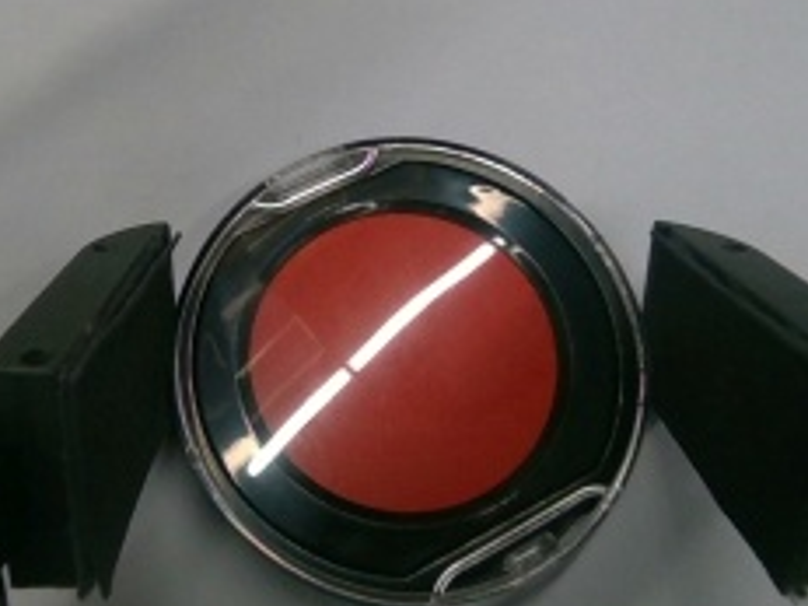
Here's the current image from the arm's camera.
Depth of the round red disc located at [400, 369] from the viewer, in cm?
8.4
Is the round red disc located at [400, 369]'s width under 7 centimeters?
yes
